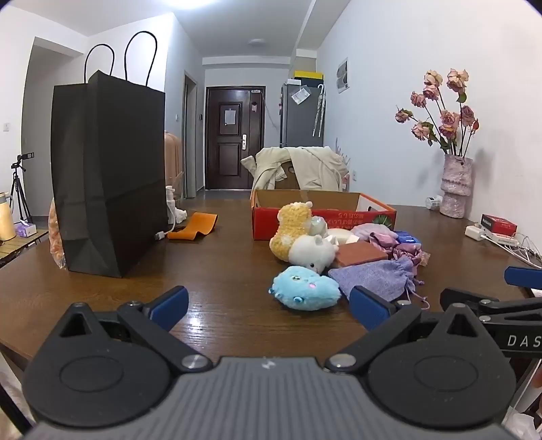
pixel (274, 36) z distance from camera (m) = 3.05
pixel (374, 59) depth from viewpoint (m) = 1.47
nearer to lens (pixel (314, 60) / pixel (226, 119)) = pixel (314, 60)
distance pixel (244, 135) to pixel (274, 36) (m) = 2.09
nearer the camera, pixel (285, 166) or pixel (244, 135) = pixel (285, 166)
